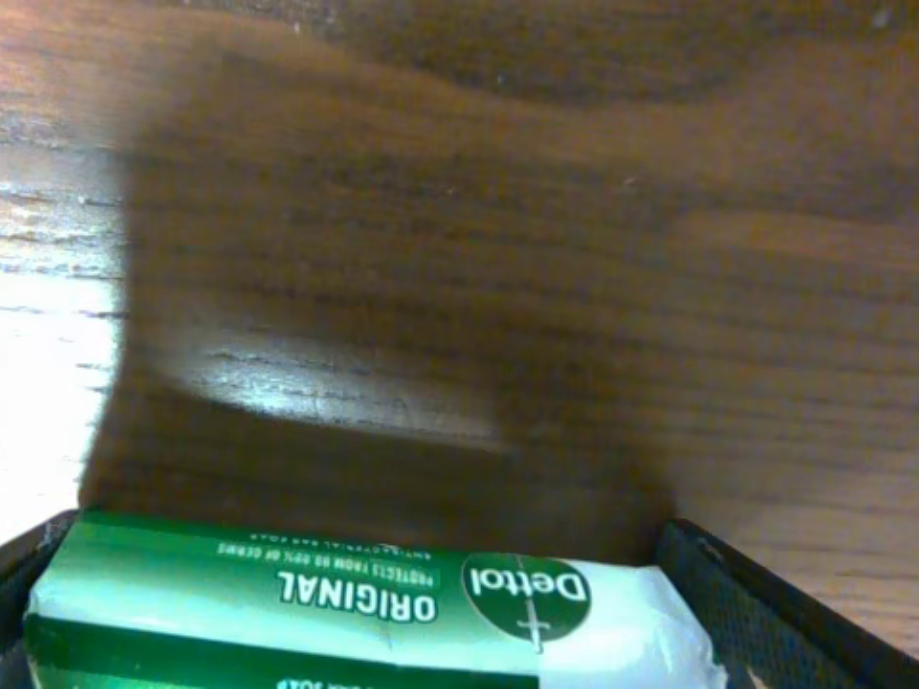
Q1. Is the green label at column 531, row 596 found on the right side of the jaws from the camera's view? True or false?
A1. true

